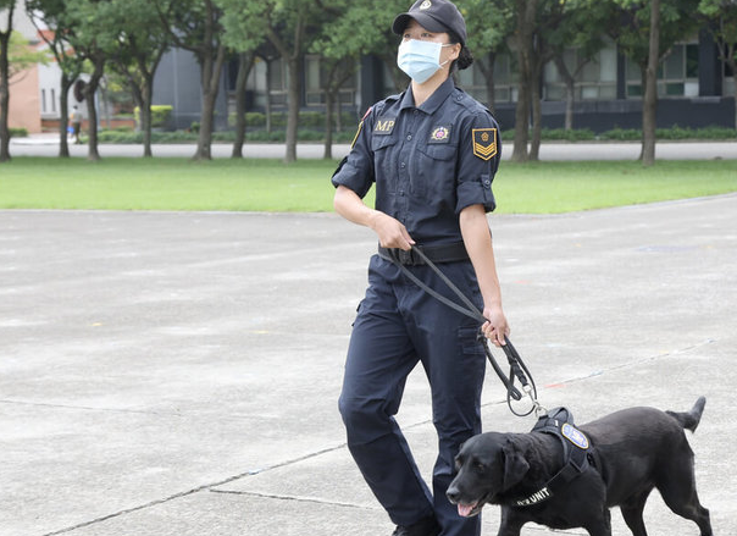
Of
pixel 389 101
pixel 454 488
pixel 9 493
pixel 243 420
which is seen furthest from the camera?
pixel 243 420

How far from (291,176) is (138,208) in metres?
10.6

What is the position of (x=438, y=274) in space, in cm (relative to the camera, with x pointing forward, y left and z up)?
(449, -23, -2)

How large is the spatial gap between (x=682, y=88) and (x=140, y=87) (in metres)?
27.0

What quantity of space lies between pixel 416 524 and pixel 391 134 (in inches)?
53.4

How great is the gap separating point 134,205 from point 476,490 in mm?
21810

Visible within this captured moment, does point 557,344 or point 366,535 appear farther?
point 557,344

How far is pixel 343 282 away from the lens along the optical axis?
1327cm

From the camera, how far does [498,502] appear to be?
399cm

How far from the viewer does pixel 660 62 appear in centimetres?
5740

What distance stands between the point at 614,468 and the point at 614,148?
49.9m

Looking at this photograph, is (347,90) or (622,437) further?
(347,90)

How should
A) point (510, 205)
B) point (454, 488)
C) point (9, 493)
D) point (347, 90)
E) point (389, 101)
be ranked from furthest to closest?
point (347, 90)
point (510, 205)
point (9, 493)
point (389, 101)
point (454, 488)

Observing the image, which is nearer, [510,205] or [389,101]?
[389,101]

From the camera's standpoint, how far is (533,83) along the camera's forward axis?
42929 millimetres

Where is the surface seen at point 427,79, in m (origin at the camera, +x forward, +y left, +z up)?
(4.62, -0.20, 0.64)

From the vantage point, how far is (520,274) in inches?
536

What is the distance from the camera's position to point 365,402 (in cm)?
452

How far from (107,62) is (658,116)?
1034 inches

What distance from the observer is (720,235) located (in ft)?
56.1

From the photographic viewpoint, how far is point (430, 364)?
454cm

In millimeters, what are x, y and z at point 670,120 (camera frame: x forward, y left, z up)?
(65062, -14671, 7174)

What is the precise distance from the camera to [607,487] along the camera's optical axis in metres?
4.16
